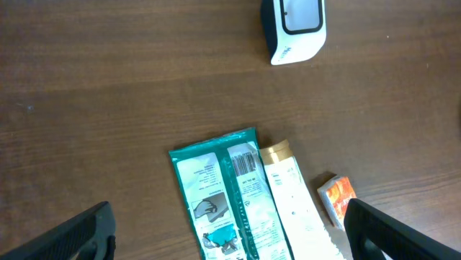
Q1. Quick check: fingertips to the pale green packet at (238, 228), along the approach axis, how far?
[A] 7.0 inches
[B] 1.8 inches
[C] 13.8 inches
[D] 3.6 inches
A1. A

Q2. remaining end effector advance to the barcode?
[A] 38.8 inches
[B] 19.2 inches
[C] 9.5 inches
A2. C

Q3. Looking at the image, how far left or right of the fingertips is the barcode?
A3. right 0.8 inches

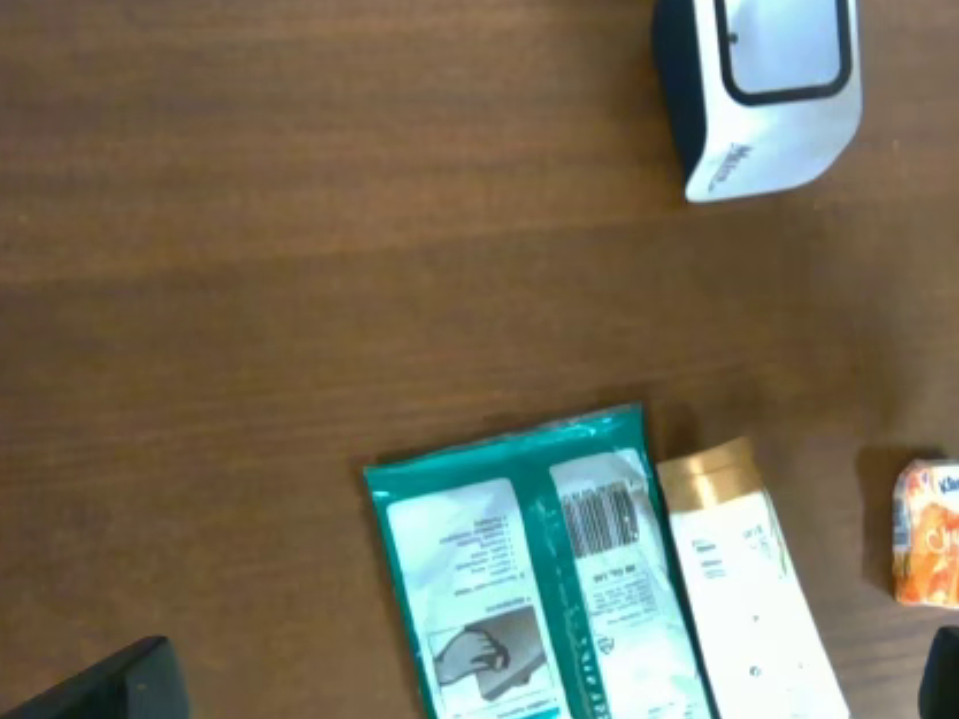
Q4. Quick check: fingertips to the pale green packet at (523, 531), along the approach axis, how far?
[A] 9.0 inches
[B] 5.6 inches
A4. A

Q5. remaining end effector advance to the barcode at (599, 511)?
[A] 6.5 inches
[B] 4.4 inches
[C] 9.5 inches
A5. C

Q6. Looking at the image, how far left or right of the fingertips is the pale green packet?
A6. left 0.7 inches

